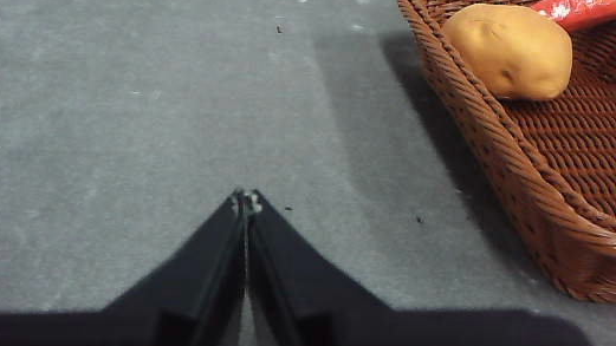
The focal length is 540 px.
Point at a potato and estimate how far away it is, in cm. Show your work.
Pixel: (514, 49)
Edges: (505, 98), (509, 6)
Span in pixels = sqrt((509 - 505)**2 + (98 - 6)**2) = 92 px
Physical span ~ 6.4 cm
Depth = focal length * physical span / span in pixels = 540 * 6.4 / 92 = 37.6 cm
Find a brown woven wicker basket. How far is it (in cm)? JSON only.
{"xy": [566, 222], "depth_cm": 21.9}
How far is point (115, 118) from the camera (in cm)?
37.8
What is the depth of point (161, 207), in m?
0.305
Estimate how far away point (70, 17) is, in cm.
52.5
